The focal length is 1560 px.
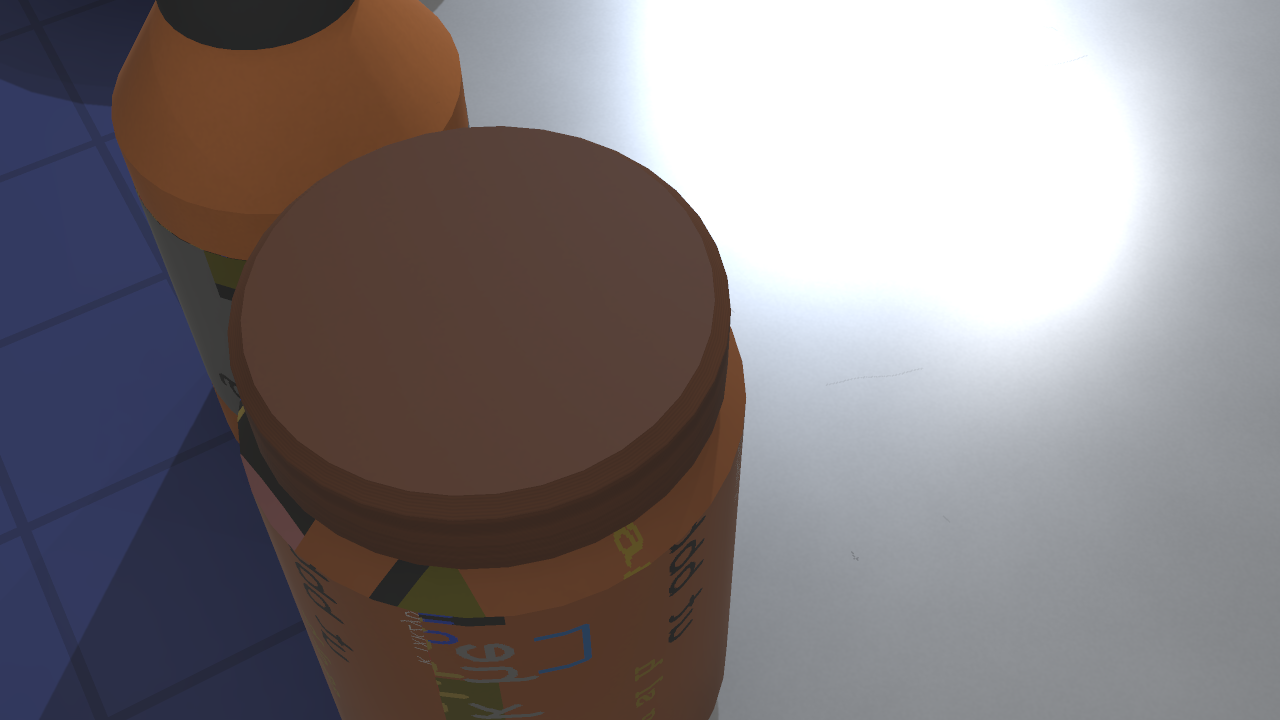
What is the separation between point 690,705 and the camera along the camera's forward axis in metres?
0.24

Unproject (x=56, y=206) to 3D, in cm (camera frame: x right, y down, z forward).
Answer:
(-12.4, -3.3, 33.1)

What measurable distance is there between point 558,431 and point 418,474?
16 mm

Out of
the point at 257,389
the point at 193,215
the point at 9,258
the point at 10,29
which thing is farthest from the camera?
the point at 10,29

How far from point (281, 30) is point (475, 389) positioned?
68 mm

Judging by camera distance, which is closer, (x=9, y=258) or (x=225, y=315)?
(x=225, y=315)

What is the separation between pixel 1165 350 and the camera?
0.31 meters

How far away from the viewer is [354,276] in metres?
0.19

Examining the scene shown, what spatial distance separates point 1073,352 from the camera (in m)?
0.31

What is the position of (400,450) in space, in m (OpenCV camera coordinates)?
(-0.027, 0.010, 0.176)

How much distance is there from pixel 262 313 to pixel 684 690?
0.09 meters

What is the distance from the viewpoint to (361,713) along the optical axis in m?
0.23

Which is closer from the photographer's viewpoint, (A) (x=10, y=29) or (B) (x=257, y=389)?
(B) (x=257, y=389)

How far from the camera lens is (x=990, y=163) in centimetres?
33.7

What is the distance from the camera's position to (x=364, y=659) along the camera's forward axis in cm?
20.5

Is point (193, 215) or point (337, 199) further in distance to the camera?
point (193, 215)

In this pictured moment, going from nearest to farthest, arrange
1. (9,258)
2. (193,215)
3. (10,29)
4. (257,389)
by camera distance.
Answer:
(257,389), (193,215), (9,258), (10,29)

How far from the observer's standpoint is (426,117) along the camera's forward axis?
23.4 cm

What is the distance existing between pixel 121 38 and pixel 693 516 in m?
0.23

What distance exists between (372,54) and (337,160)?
16 mm

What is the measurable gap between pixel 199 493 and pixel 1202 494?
185 millimetres

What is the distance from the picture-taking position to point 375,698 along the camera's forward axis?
8.47 inches

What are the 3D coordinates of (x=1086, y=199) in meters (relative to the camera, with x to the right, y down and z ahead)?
(0.094, -0.034, 0.331)
